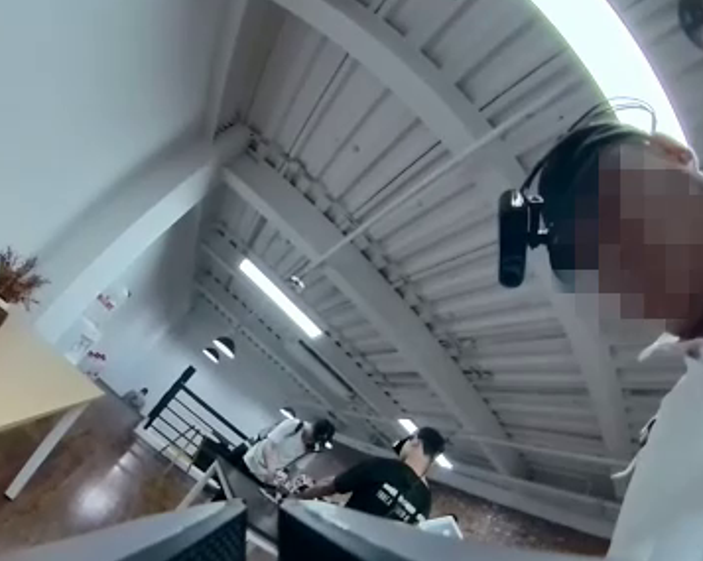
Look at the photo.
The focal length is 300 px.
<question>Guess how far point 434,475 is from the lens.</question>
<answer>4.14 m.</answer>
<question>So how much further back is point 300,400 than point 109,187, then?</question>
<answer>2.86 m.</answer>
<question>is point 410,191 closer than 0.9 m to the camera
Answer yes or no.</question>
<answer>No.</answer>
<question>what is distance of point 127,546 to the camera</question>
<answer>0.04 m.</answer>
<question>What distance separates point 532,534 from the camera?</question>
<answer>2.93 m.</answer>
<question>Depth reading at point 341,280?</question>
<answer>2.69 m.</answer>
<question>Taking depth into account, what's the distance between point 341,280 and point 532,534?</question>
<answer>4.15 m.</answer>
